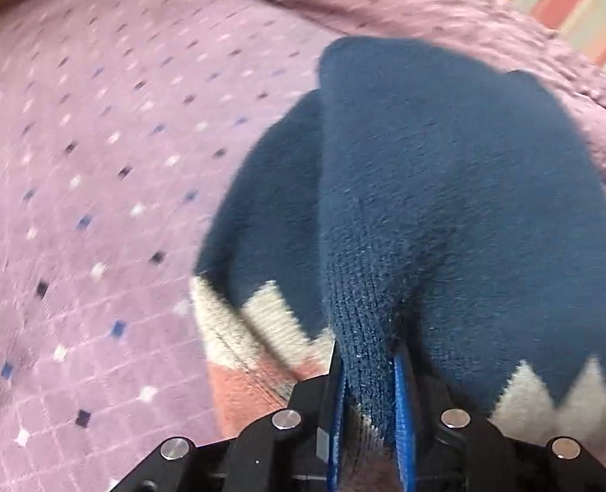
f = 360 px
How far into the scene is the spot at pixel [363, 444], counting from the camera?

10.9 cm

Which is farther out, the spot at pixel [353, 9] or the spot at pixel [297, 291]?

the spot at pixel [353, 9]

Of the spot at pixel [82, 204] and the spot at pixel [226, 491], which lies nearer to the camera?

the spot at pixel [226, 491]

Is the gap between the camera and the spot at pixel [272, 6] smaller than 20 cm?

no

